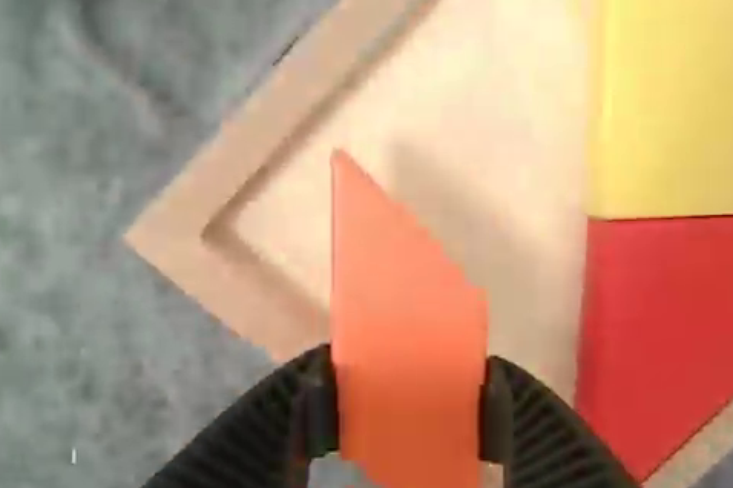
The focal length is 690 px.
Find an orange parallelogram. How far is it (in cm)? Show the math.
Position in the image: (404, 341)
Edges: (331, 360), (485, 360)
Size in pixels = 485 - 331 = 154 px
Actual size ≈ 2.7 cm
Depth = focal length * actual size / size in pixels = 690 * 2.7 / 154 = 12.1 cm
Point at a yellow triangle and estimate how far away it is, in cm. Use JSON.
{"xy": [707, 97], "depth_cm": 12.9}
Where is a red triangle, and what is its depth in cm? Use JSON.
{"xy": [692, 312], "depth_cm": 14.0}
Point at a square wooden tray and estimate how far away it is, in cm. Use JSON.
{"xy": [187, 224], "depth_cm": 12.4}
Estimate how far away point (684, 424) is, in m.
0.146
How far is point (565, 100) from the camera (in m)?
0.133
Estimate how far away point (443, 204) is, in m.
0.135
